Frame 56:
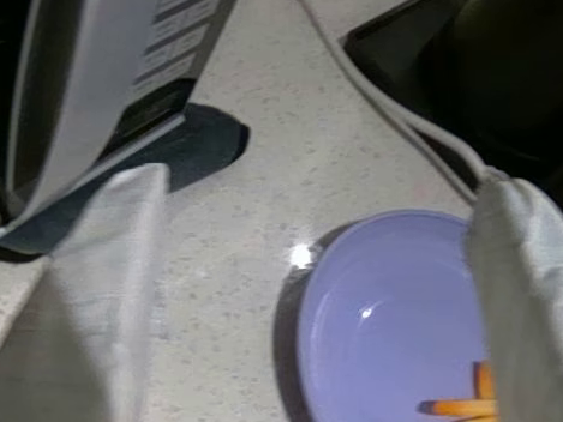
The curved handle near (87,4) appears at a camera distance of 8.2 inches.
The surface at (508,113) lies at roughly 19.9 inches from the camera.
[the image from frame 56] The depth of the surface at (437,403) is 16.1 inches.
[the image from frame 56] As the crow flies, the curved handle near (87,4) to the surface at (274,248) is 9.4 inches.
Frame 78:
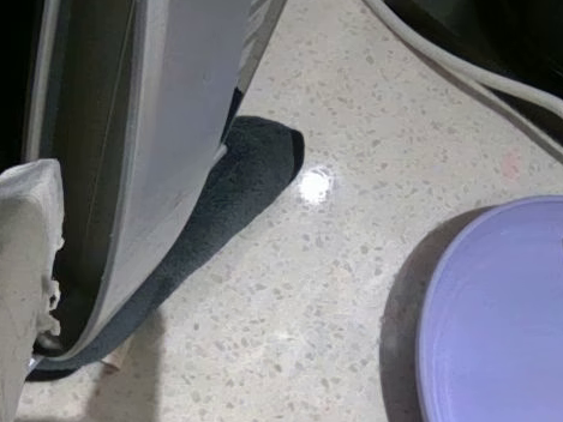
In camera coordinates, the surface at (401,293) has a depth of 13.7 inches.
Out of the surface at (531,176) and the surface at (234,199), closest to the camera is the surface at (234,199).
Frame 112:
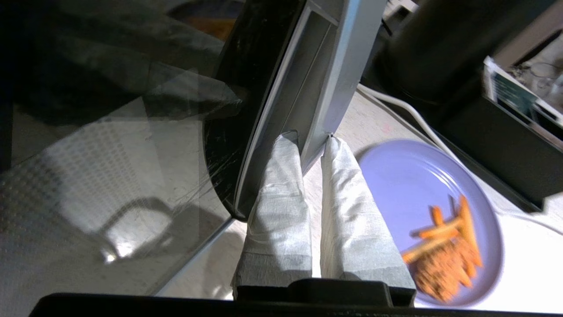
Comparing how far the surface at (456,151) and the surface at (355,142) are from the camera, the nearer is the surface at (355,142).
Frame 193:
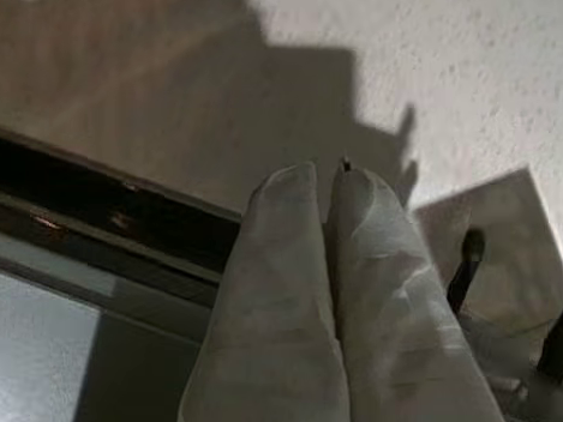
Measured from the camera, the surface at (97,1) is 15.0 inches away.
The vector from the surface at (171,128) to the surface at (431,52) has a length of 5.2 inches.
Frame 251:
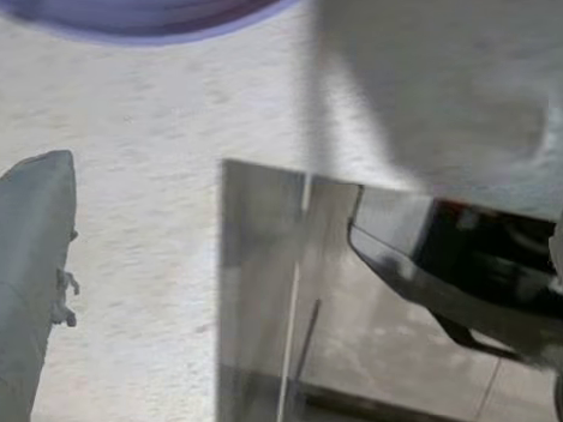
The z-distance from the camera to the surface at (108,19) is 9.4 inches.
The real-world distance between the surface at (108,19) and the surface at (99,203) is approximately 3.6 inches.
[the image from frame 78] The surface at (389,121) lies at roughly 15.4 inches from the camera.
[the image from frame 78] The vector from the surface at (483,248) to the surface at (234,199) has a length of 4.5 inches.
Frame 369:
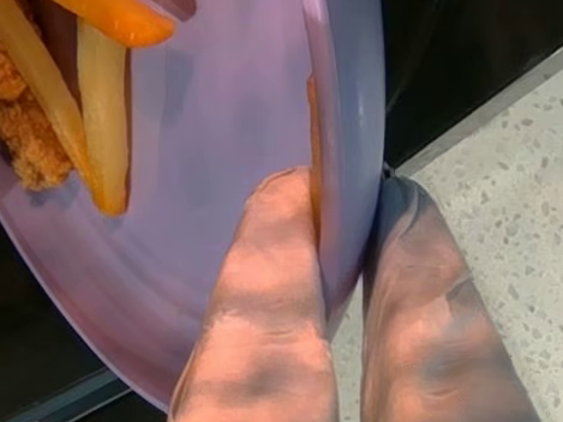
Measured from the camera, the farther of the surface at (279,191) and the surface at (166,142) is the surface at (166,142).
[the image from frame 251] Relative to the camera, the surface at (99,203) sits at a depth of 12.1 inches.
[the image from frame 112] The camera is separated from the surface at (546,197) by 14.7 inches.
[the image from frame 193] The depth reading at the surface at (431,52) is 15.0 inches.
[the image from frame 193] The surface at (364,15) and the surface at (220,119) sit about 3.4 inches from each other.
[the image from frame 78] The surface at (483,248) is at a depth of 13.9 inches.
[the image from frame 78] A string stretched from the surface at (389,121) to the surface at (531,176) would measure 3.1 inches.
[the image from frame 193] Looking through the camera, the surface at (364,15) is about 15.0 inches away.
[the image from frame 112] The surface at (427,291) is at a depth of 10.0 inches.
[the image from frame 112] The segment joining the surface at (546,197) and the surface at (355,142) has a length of 11.1 inches.
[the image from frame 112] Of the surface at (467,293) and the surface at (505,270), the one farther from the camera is the surface at (505,270).
